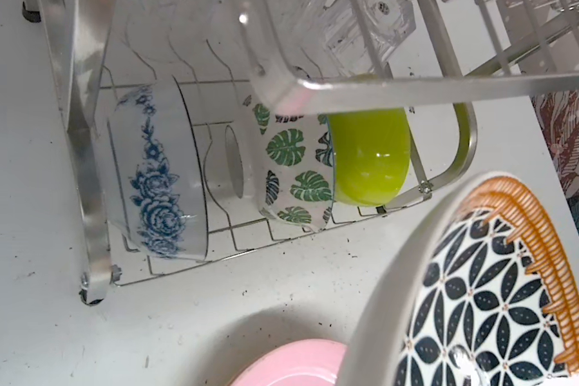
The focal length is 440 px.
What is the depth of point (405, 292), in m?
0.09
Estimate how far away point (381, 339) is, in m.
0.08
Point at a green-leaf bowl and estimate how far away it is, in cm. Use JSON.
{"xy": [294, 173], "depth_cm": 29.6}
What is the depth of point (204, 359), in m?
0.37
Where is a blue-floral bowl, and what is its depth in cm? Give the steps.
Location: (153, 178)
Edges: (116, 180), (199, 167)
Size in the image = √((199 - 116)² + (180 - 167)²) = 84 px
Real size ≈ 4.7 cm
Distance from the camera = focal length × real size / size in the image = 440 × 4.7 / 84 = 24.6 cm
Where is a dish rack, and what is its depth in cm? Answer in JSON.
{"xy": [367, 84], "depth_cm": 8.3}
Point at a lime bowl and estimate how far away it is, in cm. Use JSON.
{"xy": [370, 158], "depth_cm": 34.1}
